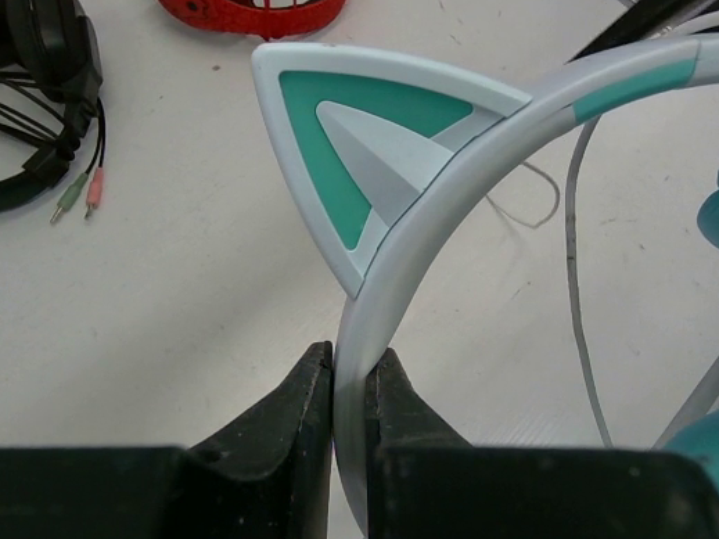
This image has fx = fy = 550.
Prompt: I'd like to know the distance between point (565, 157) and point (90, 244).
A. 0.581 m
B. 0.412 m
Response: B

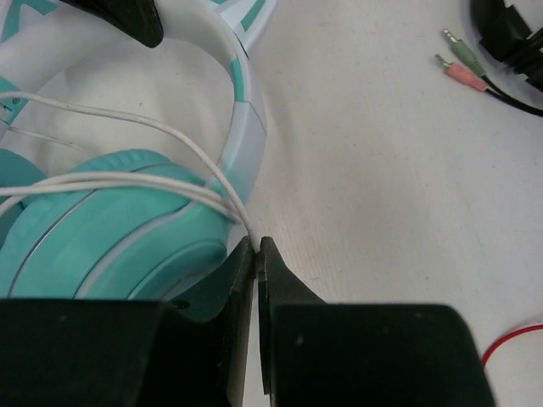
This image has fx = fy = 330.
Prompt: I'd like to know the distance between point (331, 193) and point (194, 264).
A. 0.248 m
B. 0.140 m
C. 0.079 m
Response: B

